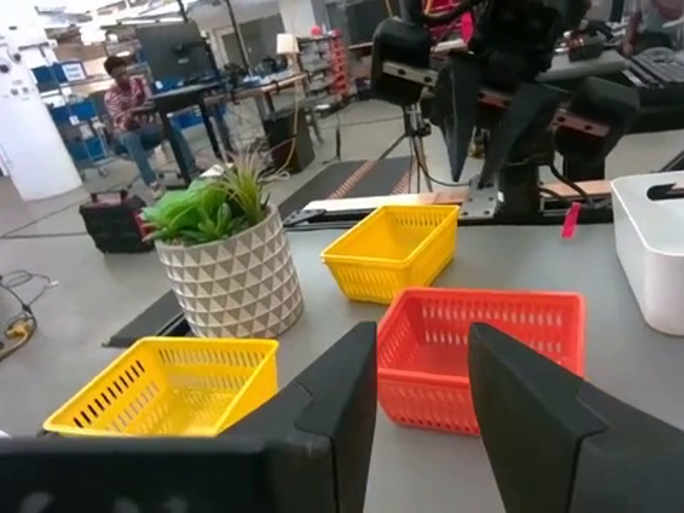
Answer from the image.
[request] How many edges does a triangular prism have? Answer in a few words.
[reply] Nine edges
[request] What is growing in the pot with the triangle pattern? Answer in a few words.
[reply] Green, leafy succulent-like plants
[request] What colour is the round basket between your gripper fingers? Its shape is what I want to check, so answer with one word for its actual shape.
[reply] Rectangular
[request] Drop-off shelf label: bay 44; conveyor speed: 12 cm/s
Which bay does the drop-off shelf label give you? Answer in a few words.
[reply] Bay 44
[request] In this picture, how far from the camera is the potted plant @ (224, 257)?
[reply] 45.6 centimeters.
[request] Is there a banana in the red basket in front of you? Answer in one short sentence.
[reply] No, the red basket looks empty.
